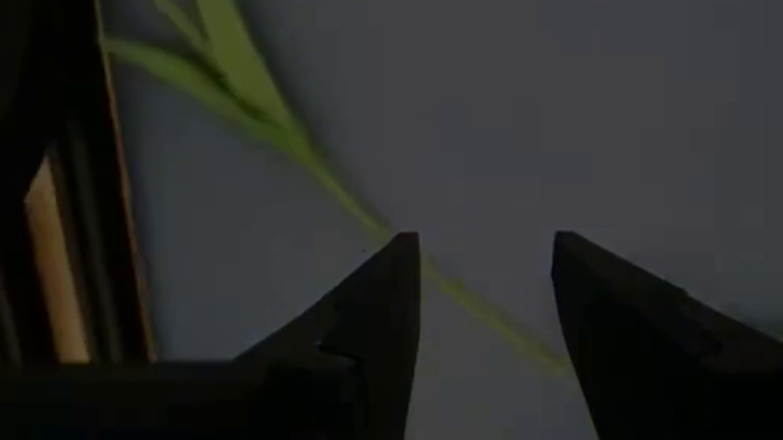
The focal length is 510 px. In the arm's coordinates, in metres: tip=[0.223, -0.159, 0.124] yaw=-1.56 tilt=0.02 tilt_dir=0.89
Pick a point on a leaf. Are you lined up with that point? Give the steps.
Leaf: at (237, 56)
Spot straight below the gripper: (469, 107)
Gap right in the picture ~ -0.103 m
Gap up in the picture ~ 0.025 m
Picture right, in the arm's axes = (cos(yaw), sin(yaw)) = (cos(-1.56), sin(-1.56)) = (0.011, -1.000)
Picture up, in the arm's axes = (-sin(yaw), cos(yaw)) = (1.000, 0.011)
Move = gap right * picture right + gap up * picture up = -0.103 * (0.011, -1.000) + 0.025 * (1.000, 0.011) = (0.024, 0.103) m
New position = tip + move = (0.223, -0.159) + (0.024, 0.103) = (0.247, -0.056) m
Distance to move = sqrt(0.024**2 + 0.103**2) = 0.106 m
Lined up (within 0.02 m)? 0.106 >= 0.02, so no
